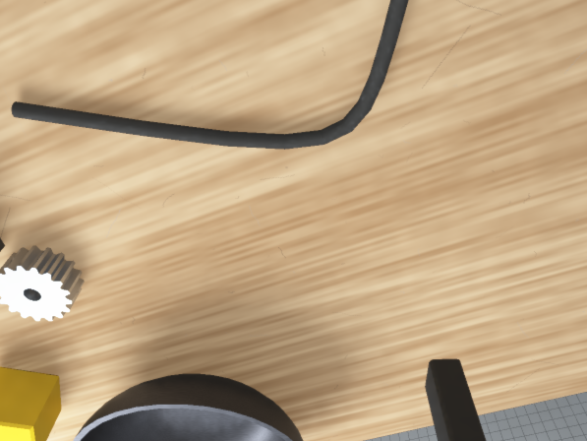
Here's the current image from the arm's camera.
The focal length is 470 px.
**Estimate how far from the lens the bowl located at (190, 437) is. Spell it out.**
Thirty centimetres.

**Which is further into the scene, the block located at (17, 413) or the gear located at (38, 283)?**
The block.

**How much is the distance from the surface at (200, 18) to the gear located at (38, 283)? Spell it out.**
Thirteen centimetres.

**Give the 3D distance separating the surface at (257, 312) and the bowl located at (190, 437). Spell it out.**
Twelve centimetres.

